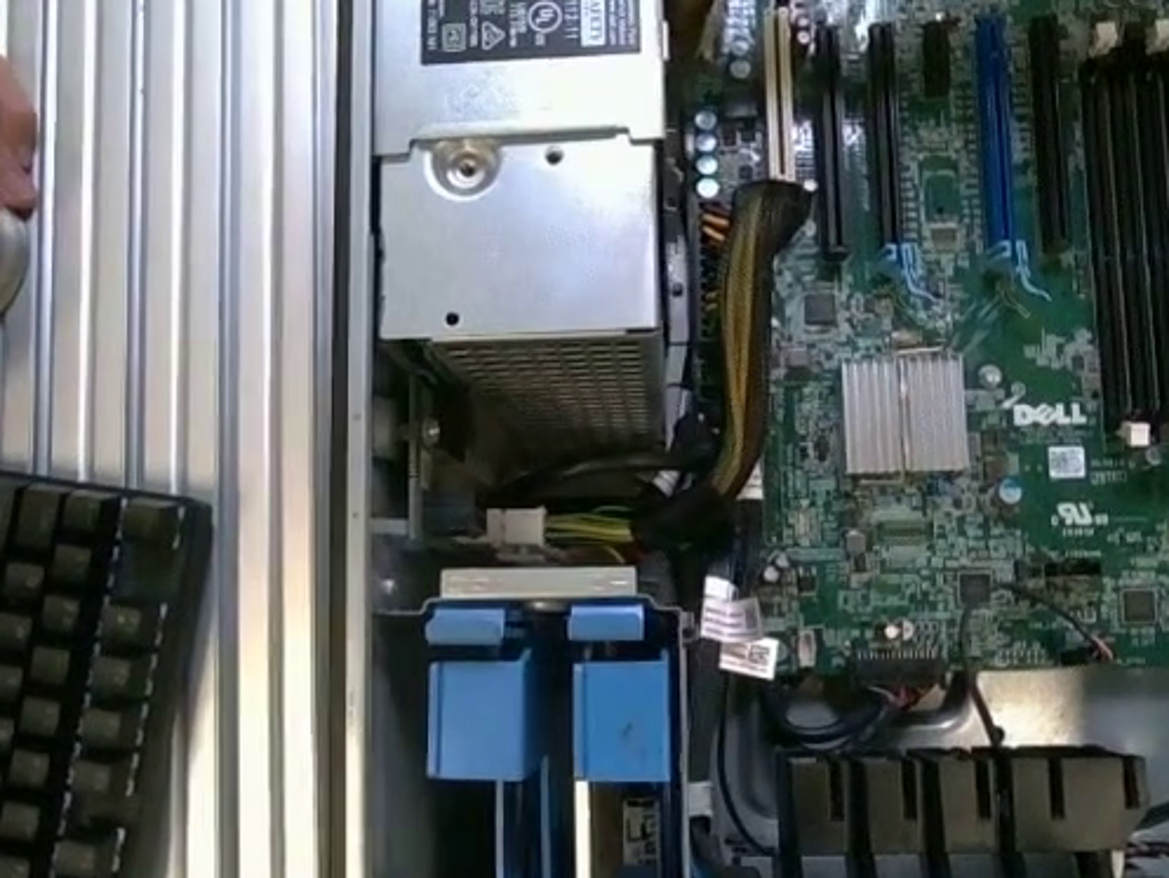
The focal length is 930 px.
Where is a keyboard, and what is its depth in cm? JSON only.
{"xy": [34, 603], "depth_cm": 34.4}
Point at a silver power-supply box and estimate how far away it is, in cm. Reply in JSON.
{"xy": [518, 69], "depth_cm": 20.7}
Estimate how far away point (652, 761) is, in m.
0.200
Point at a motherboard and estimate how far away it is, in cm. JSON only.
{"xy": [1073, 297], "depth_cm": 33.9}
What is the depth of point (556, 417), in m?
0.282
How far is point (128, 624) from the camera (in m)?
0.338
